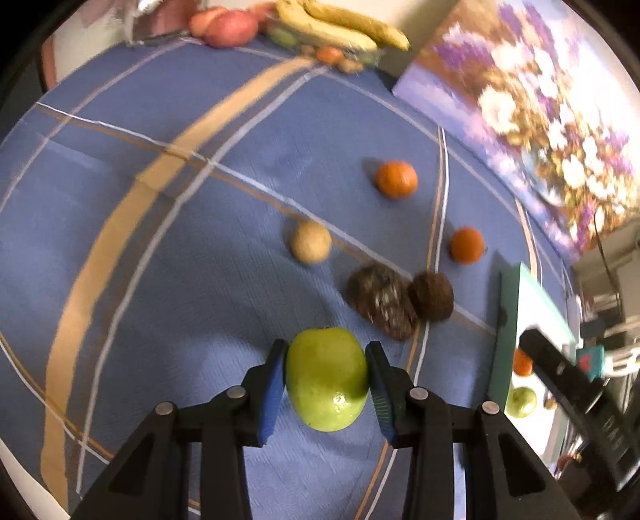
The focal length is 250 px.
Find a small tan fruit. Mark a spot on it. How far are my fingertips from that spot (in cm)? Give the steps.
Where the fingertips would meet: at (323, 344), depth: about 13.1 cm
Small tan fruit: at (312, 239), depth: about 14.3 cm
Forward = object depth - fingertip depth = 14.3 - 13.1 = 1.2 cm
Right of the fingertips: about -0.6 cm
Down from the fingertips: about -5.9 cm
Straight-line distance = sqrt(forward^2 + right^2 + down^2) = sqrt(1.2^2 + (-0.6)^2 + (-5.9)^2) = 6.1 cm
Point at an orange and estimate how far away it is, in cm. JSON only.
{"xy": [396, 177], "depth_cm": 17.7}
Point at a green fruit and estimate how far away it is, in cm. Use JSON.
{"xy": [325, 371], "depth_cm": 9.5}
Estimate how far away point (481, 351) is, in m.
0.194
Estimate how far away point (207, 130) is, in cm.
15.8
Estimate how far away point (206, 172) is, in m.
0.149
